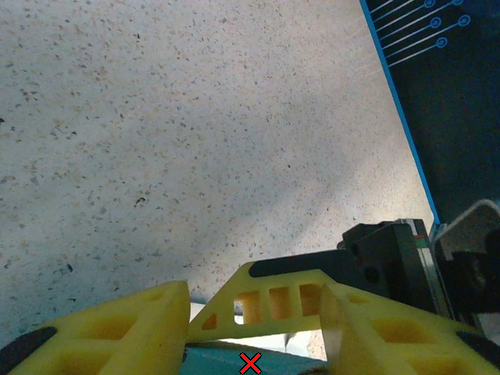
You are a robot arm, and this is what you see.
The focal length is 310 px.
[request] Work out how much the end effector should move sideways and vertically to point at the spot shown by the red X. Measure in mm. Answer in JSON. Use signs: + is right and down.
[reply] {"right_mm": -1, "down_mm": 15}
